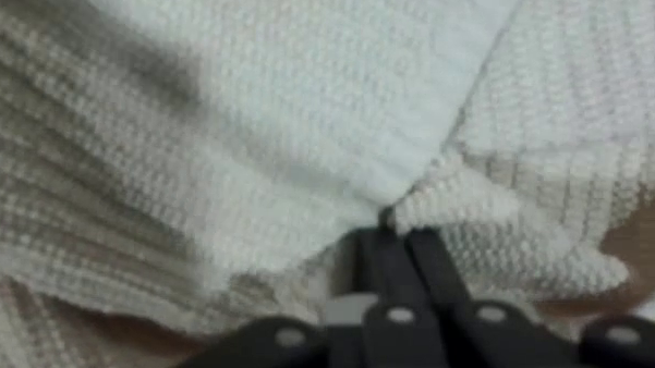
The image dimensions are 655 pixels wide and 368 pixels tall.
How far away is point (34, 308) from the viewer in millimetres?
156

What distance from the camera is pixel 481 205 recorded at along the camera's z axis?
0.167 m

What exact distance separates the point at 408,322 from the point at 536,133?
61mm

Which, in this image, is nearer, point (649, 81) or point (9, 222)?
point (9, 222)

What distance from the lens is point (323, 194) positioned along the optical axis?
0.164 m

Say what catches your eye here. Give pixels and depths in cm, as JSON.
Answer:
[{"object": "towel", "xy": [268, 54], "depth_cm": 15.9}]

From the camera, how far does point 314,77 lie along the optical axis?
161mm

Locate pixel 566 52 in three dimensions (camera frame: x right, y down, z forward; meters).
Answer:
(0.049, -0.027, 0.170)

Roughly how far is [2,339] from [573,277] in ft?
0.391

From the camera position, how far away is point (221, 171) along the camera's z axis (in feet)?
0.526

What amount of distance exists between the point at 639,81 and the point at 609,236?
0.033 meters

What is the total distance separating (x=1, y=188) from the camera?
0.147 meters

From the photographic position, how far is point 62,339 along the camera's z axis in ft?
0.516

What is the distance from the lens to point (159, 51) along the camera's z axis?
0.509 ft

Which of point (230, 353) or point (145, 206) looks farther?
point (145, 206)

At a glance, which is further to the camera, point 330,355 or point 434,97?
point 434,97

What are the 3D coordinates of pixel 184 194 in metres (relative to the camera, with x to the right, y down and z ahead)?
(-0.029, 0.002, 0.159)
